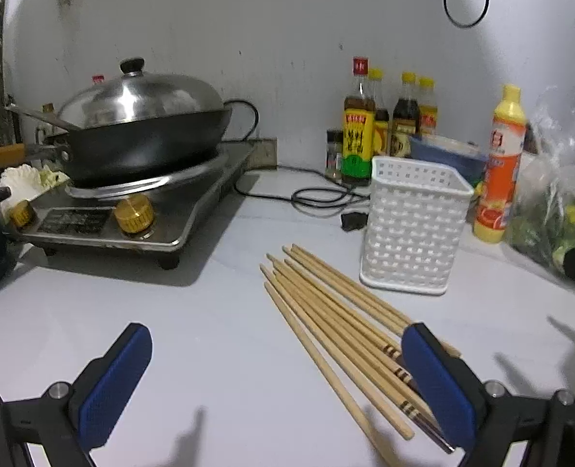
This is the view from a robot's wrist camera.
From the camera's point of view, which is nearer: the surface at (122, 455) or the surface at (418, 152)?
surface at (122, 455)
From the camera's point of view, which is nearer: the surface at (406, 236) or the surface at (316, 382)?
surface at (316, 382)
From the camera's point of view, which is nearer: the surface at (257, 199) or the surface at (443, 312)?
surface at (443, 312)
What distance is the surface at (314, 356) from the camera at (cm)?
22.0
